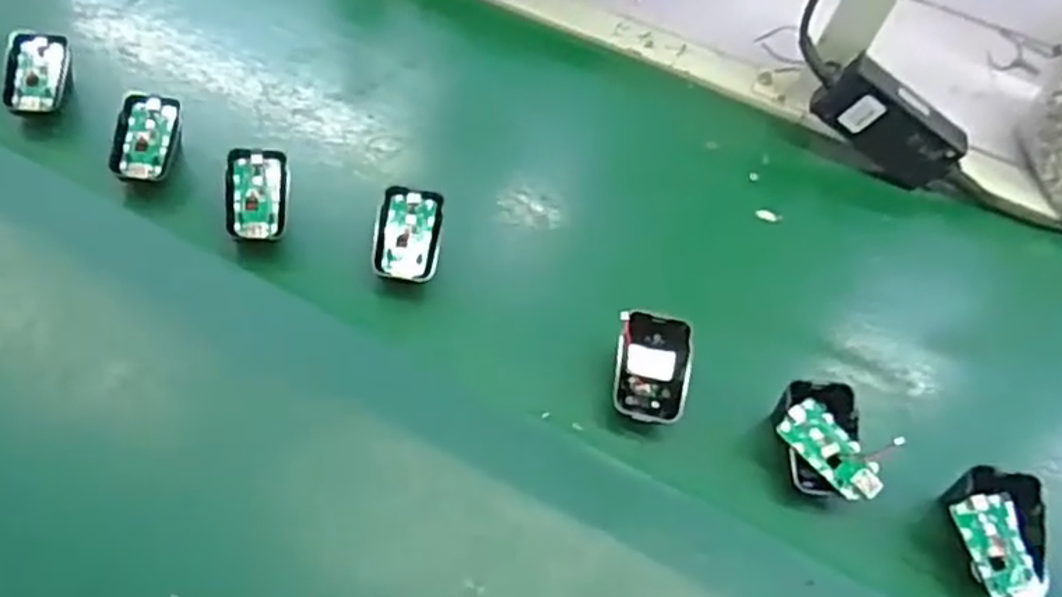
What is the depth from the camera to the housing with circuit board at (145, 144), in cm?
59.7
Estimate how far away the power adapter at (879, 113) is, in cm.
64.9
